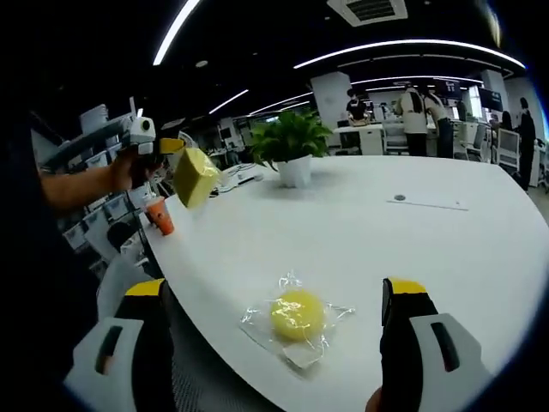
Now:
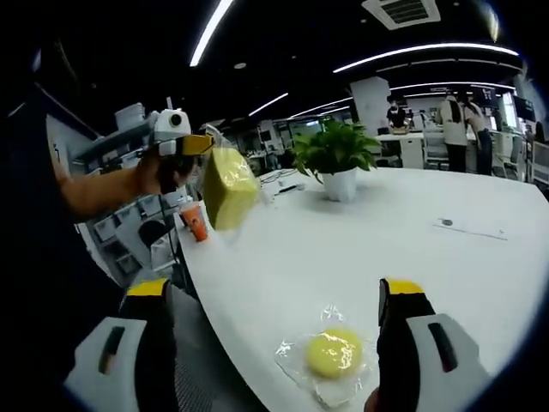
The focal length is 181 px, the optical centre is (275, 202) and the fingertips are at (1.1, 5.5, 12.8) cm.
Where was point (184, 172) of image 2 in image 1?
[153, 169]
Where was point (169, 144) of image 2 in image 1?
[147, 145]
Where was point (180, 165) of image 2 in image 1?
[154, 161]
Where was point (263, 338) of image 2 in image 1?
[229, 310]
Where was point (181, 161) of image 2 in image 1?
[155, 159]
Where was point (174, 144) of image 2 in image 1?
[151, 145]
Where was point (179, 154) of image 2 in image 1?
[156, 153]
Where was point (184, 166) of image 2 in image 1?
[156, 163]
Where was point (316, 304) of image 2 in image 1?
[277, 274]
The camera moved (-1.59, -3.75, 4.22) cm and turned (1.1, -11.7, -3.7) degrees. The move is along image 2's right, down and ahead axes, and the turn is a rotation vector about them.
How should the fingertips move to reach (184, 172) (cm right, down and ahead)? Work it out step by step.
Same point in image 1: (153, 169)
Lens distortion: too large to triangulate
Depth by eye: about 27.9 cm
Right of the camera: about -15.5 cm
Down from the camera: about -5.1 cm
From the fingertips = (right, down, depth) - fingertips = (-15.5, -5.1, 27.9) - (1.1, 5.5, 12.8) = (-16.6, -10.6, 15.1) cm
Between the fingers? no
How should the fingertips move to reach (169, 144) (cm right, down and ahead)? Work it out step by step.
Same point in image 1: (147, 145)
Lens distortion: too large to triangulate
Depth by eye: about 22.1 cm
Right of the camera: about -15.5 cm
Down from the camera: about -8.5 cm
From the fingertips = (right, down, depth) - fingertips = (-15.5, -8.5, 22.1) - (1.1, 5.5, 12.8) = (-16.6, -14.0, 9.3) cm
Between the fingers? no
